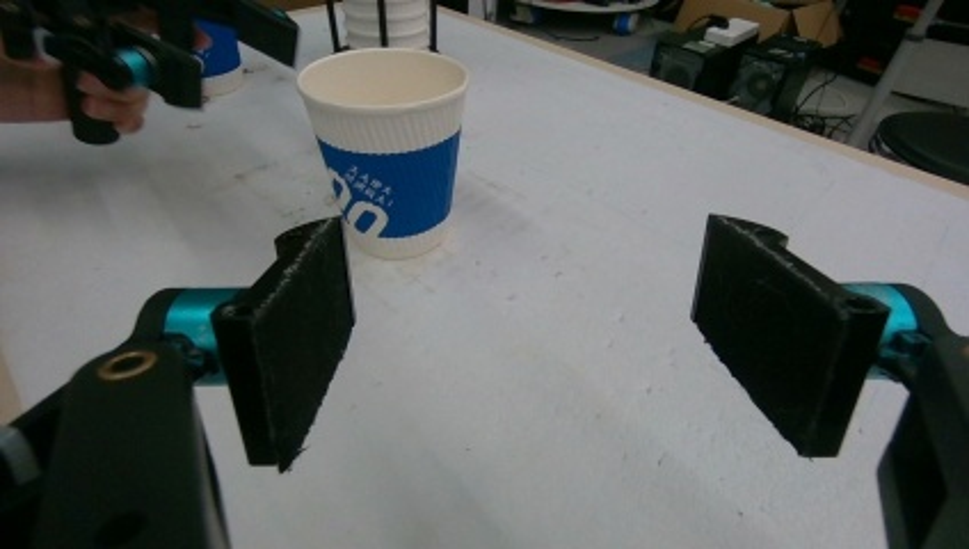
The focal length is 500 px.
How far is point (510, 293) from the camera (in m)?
0.258
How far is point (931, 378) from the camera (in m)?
0.066
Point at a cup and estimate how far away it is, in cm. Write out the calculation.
Position in the image: (401, 202)
Edge pixels: (382, 49), (382, 257)
Apparent span = 257 − 49 = 208 px
True span ≈ 11.0 cm
Distance from the camera = focal length × true span / apparent span = 500 × 11.0 / 208 = 26.4 cm
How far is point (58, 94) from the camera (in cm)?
28.9
